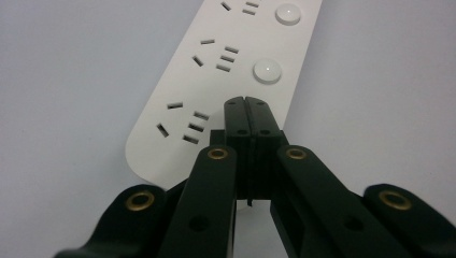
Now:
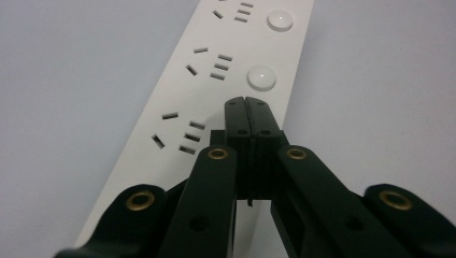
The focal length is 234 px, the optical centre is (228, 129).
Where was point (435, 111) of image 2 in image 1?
[444, 61]
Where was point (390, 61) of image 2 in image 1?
[404, 18]
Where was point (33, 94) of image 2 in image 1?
[78, 36]
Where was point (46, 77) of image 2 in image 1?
[89, 23]
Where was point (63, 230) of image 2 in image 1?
[109, 145]
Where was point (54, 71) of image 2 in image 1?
[95, 18]
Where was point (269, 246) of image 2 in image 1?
hidden
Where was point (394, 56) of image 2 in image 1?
[408, 13]
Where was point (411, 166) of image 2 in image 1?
[418, 106]
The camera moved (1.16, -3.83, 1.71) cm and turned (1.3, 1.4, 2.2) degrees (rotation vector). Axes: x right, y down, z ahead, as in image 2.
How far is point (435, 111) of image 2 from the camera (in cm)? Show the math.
Same point in image 1: (444, 61)
Lens distortion: small
Corrected for the turn = (444, 61) rotated by (-1.3, -1.4, -2.2) degrees = (430, 60)
Shift in y = 60 - 111 = -51 px
Pixels from centre = 60 - 129 = -69 px
Depth = (focal length * move down - pixels from centre * move ahead) / shift = (234 * (-3.83) - (-69) * 1.71) / (-51) = (-896.22 - (-117.99)) / (-51) = -778.23 / (-51) = 15.3 cm
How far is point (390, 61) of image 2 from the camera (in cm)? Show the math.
Same point in image 1: (404, 18)
Lens distortion: small
Corrected for the turn = (404, 18) rotated by (-1.3, -1.4, -2.2) degrees = (389, 20)
Shift in y = 20 - 61 = -41 px
Pixels from centre = 20 - 129 = -109 px
Depth = (focal length * move down - pixels from centre * move ahead) / shift = (234 * (-3.83) - (-109) * 1.71) / (-41) = (-896.22 - (-186.39)) / (-41) = -709.83 / (-41) = 17.3 cm
